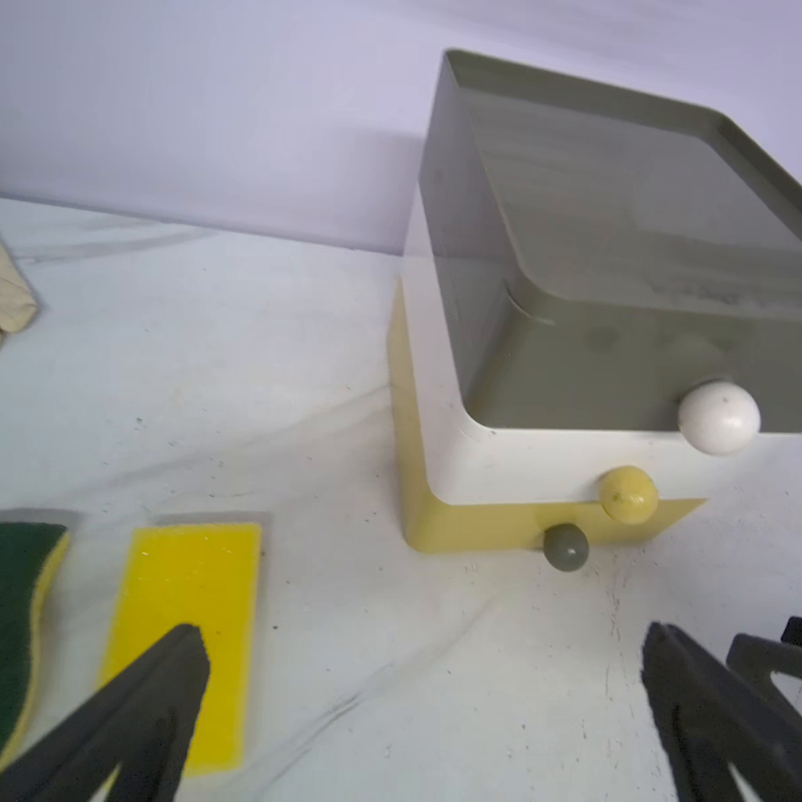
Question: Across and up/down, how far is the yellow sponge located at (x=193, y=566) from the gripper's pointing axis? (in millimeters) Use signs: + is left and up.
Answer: [+134, -110]

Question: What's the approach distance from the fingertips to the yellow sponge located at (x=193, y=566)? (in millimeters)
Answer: 126

